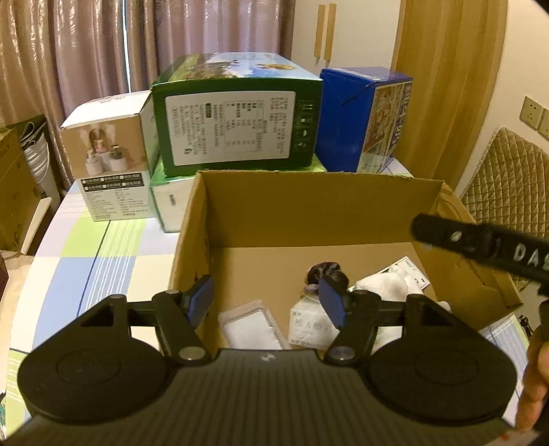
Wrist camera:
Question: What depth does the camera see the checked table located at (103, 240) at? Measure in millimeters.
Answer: 353 millimeters

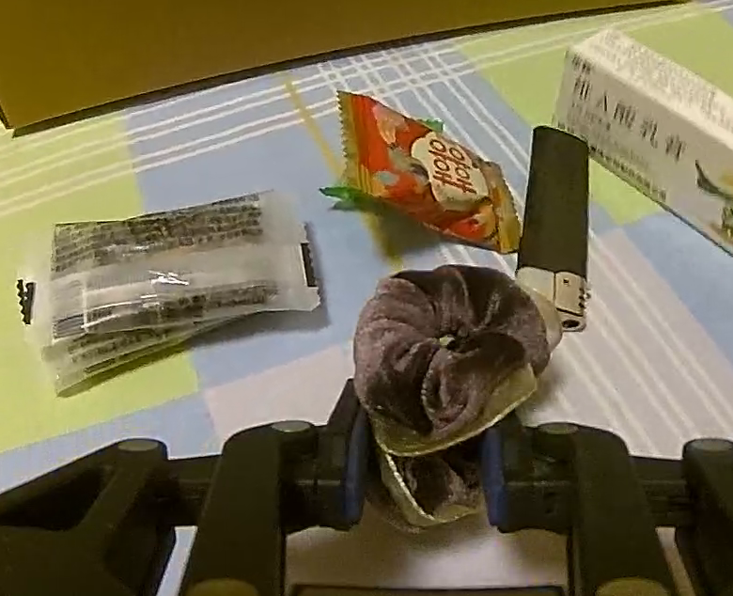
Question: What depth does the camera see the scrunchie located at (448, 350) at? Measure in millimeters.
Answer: 138 millimeters

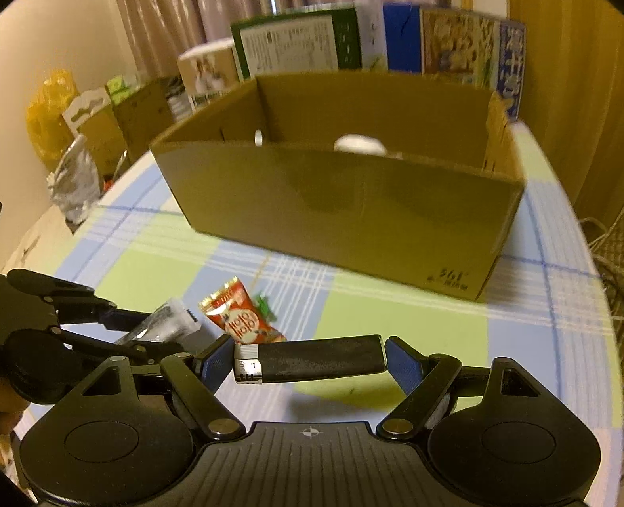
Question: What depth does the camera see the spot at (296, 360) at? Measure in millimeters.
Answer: 132 millimeters

